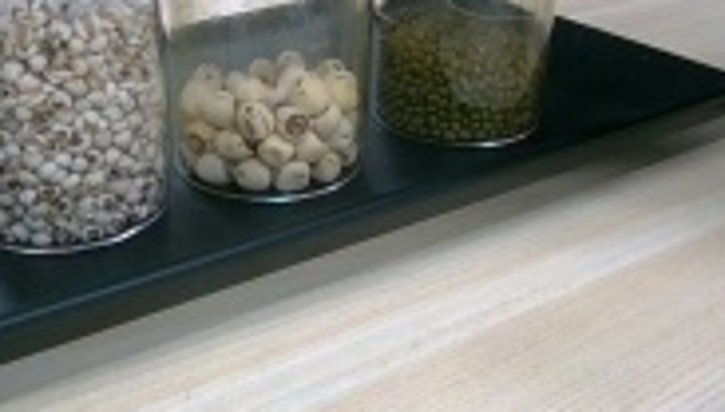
What depth does the camera see the white-bean jar located at x=263, y=53 at (m)?
Answer: 0.284m
What's the z-distance of the green-bean jar located at x=461, y=25 from the camera (m)?
Answer: 0.337m
Where along the depth axis is the point at x=417, y=132, counting from the camera (m)?
Answer: 0.365m
Depth reading at the point at x=417, y=41 (m)?
Answer: 0.344m
Guess how far the point at x=57, y=239 is from the lens. (in m)
Answer: 0.253m
How far from the camera would you say the point at x=683, y=65 is (m)?
Answer: 0.465m
Is the point at x=350, y=295 less than 0.5m out from the lens? Reply YES or NO.
Answer: YES
